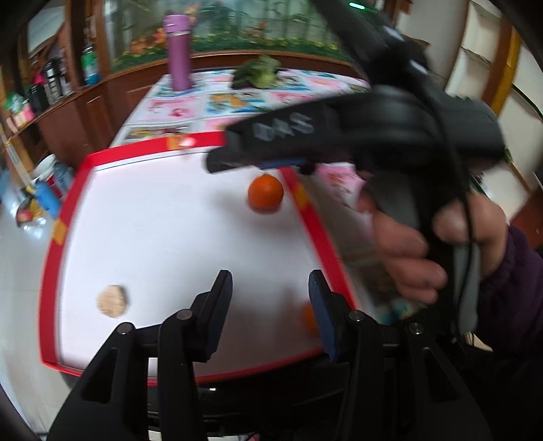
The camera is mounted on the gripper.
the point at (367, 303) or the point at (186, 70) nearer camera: The point at (367, 303)
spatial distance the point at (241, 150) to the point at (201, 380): 14.5 centimeters
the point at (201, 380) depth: 10.8 centimeters
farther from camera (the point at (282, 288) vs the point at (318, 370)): The point at (282, 288)
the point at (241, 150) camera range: 8.1 centimeters
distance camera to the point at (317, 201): 23.1 centimeters
